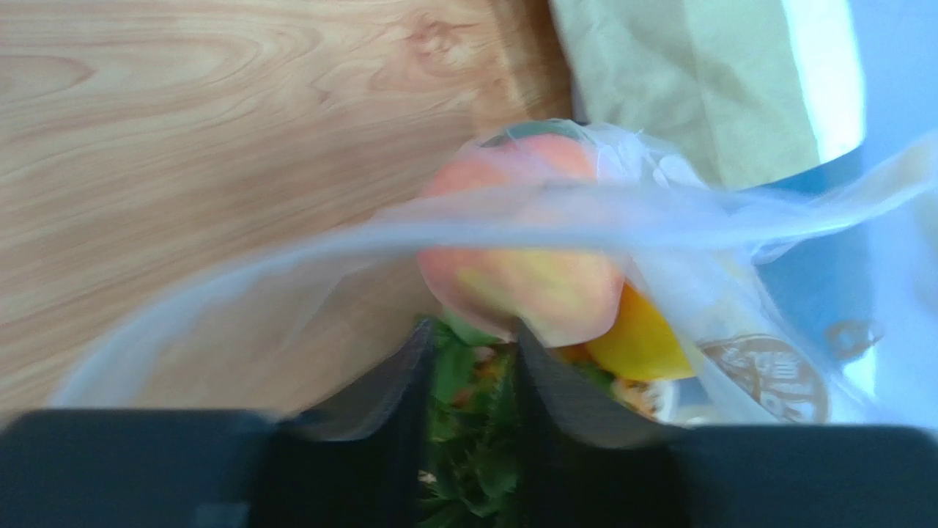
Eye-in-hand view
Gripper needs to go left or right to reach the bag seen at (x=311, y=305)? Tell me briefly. Should be left.
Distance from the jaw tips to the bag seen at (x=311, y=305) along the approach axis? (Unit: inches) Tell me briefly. 1.7 in from the fingertips.
